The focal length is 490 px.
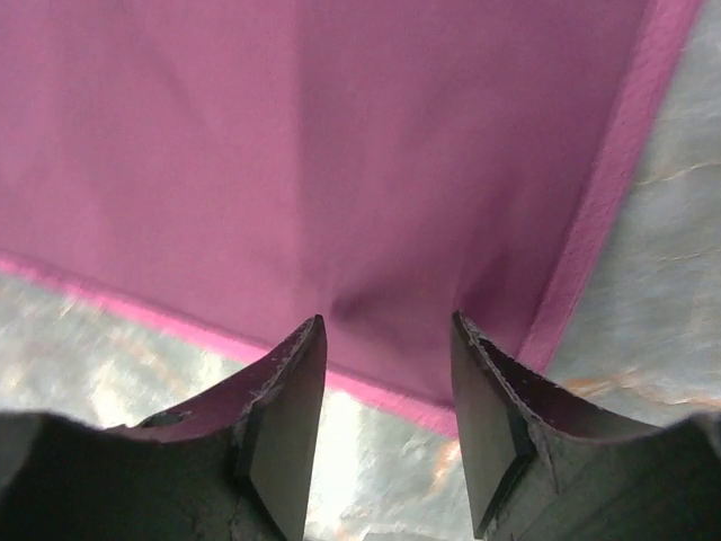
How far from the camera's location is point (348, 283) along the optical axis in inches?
6.21

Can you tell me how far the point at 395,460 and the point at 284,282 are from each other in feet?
0.260

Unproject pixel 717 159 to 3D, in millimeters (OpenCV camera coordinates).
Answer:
(86, -27, 111)

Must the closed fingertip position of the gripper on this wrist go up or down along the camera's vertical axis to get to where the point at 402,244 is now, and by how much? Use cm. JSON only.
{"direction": "up", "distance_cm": 2.5}

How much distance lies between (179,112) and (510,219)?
0.106 metres

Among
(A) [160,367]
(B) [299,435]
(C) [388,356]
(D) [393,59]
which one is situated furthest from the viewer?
(A) [160,367]

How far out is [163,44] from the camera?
0.485ft

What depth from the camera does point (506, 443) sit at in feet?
0.246

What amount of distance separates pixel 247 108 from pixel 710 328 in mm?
145

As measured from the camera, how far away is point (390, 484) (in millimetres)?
188

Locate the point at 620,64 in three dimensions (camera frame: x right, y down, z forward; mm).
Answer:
(61, -48, 110)

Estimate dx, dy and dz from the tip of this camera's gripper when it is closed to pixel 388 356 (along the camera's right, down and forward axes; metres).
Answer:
(0.001, 0.012, 0.014)

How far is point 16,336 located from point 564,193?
0.240 metres

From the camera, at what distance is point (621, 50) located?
4.29 inches

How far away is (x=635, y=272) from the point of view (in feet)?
0.417

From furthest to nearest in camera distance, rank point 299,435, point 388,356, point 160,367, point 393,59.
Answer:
point 160,367 → point 388,356 → point 393,59 → point 299,435

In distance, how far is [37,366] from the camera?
0.233 m

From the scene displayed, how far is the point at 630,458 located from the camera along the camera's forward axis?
41mm

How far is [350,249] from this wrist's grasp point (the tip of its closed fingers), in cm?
2.7

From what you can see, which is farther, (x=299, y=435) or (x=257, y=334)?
(x=257, y=334)

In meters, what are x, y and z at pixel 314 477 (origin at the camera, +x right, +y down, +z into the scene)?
(-0.018, 0.085, 0.200)

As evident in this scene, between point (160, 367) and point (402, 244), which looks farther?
point (160, 367)

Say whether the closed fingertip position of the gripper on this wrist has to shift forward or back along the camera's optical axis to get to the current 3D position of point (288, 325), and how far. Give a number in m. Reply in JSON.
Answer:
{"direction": "forward", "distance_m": 0.024}

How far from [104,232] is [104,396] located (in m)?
0.084

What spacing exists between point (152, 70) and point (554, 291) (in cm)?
13.7

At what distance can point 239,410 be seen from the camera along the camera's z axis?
7.9cm

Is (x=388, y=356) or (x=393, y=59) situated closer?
(x=393, y=59)
